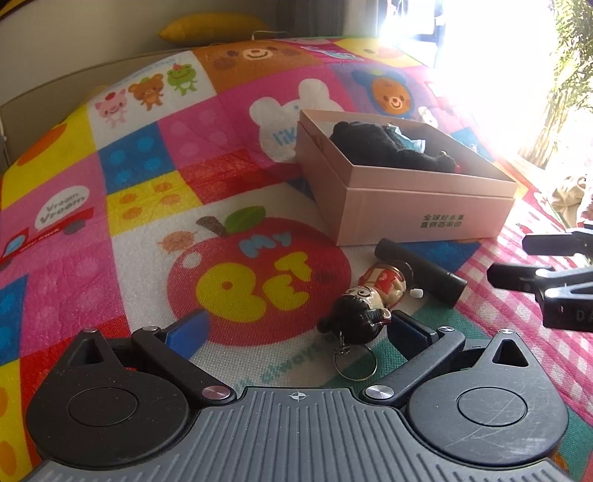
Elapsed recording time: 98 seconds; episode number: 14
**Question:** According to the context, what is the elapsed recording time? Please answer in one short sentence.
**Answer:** The elapsed recording time is 98 seconds.

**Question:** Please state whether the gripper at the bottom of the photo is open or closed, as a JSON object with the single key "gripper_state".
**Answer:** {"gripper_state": "open"}

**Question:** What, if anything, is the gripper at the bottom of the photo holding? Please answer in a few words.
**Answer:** Nothing at all

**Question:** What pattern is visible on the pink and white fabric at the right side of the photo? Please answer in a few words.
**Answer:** A checked (gingham) pattern

**Question:** Say which is more distant from the camera: the pink open box at (407, 200) or the colourful cartoon play mat at (148, 207).
**Answer:** the colourful cartoon play mat

**Question:** Compute the depth of the black cylinder at (420, 271) in camera coordinates.
**Answer:** 0.18m

